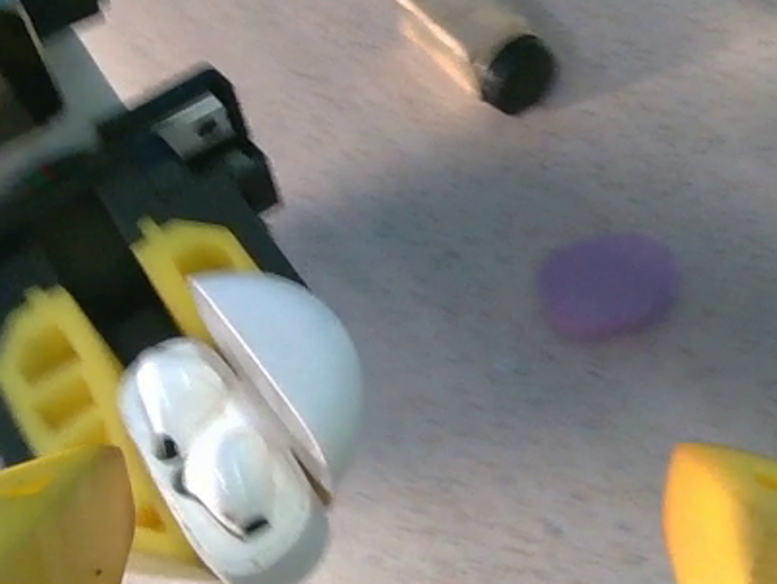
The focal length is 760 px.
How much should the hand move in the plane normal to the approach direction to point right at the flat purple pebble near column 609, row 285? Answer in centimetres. Go 9.3 centimetres right and 10.1 centimetres down.
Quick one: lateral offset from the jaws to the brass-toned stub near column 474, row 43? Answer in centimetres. Roughly 4.3 centimetres right.
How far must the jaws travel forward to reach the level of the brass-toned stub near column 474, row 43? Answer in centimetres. Looks like 32.3 centimetres.
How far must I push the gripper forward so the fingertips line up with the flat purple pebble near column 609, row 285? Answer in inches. 8.1 inches in the pointing direction.
